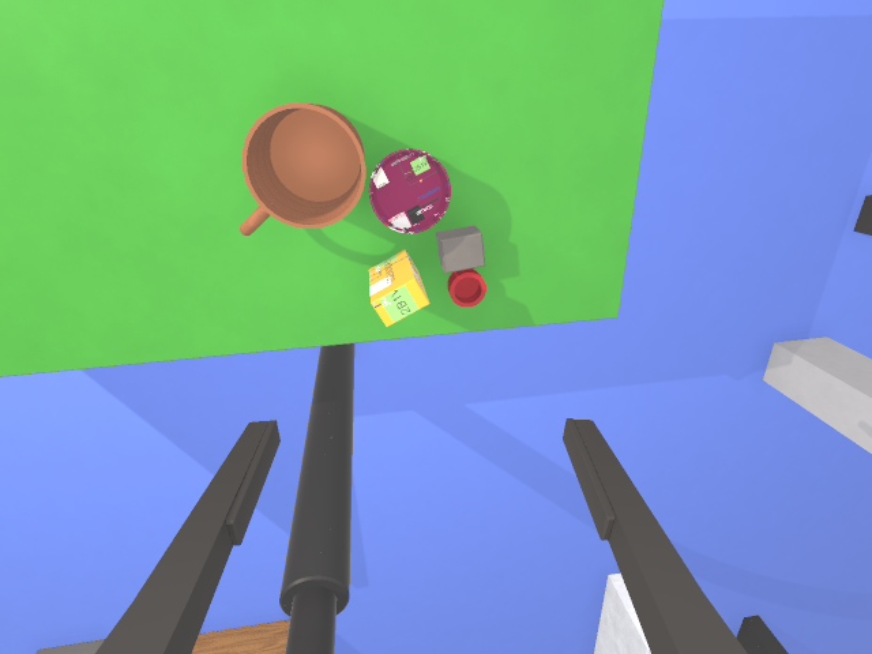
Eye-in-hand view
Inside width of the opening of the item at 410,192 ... 7.2 cm
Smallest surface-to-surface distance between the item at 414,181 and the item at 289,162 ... 0.8 cm
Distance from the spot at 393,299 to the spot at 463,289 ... 11.6 cm
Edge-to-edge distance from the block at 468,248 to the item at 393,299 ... 2.3 cm
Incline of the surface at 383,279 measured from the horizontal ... 90°
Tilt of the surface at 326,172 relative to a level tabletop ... 0°
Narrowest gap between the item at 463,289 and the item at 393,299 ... 3.2 cm
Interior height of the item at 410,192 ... 0.9 cm
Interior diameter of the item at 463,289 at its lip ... 2.8 cm
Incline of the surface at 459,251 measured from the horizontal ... 0°
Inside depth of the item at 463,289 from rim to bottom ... 1.4 cm
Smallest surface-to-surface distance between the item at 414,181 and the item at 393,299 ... 1.8 cm
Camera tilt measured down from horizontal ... 64°
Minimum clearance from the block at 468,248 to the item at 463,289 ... 0.8 cm
